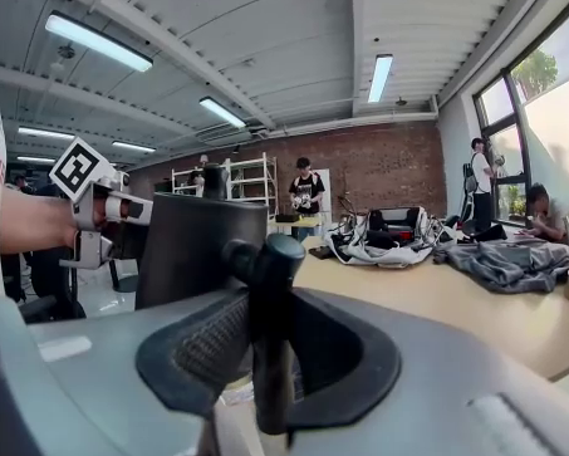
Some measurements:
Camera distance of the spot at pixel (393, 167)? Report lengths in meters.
3.564 meters.

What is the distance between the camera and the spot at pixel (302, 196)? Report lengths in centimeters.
251.6 centimeters.

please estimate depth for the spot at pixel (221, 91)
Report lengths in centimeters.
236.3 centimeters.

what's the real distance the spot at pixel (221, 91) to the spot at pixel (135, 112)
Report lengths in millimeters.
1845 millimeters.

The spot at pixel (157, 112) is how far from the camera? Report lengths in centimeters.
284.1 centimeters.

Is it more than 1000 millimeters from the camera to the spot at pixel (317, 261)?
No.

